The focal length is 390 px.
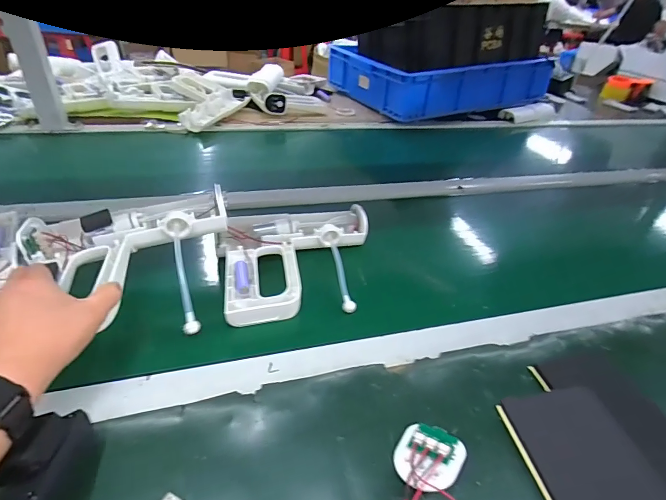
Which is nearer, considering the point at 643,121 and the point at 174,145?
the point at 174,145

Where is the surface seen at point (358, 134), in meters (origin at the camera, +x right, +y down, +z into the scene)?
(0.072, -0.328, 1.102)

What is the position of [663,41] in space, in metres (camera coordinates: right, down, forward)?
(1.176, -0.740, 1.379)

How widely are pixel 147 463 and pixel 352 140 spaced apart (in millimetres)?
961

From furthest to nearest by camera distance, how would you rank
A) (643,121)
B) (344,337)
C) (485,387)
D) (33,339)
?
(643,121) > (344,337) > (485,387) > (33,339)

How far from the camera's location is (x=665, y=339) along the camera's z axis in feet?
1.518

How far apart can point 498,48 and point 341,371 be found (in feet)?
3.494

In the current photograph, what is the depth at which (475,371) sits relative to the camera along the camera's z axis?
0.404 m

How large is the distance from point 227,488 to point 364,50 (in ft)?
3.886

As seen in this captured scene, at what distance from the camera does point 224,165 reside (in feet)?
3.226

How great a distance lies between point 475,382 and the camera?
0.394 meters

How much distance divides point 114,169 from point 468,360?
884mm

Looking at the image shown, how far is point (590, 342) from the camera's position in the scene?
44.8 centimetres

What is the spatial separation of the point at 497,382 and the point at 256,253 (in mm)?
316

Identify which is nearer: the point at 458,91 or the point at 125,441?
the point at 125,441

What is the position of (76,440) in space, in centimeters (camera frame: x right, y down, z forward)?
(-18.0, 13.3, 27.2)

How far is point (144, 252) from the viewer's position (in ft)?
1.428

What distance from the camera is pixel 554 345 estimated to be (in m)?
0.439

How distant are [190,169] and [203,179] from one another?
0.142 ft

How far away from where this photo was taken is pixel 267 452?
317 mm

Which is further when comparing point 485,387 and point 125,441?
point 485,387

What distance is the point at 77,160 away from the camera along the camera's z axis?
0.890 m

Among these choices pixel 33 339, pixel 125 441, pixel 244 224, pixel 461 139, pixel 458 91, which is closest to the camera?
pixel 33 339
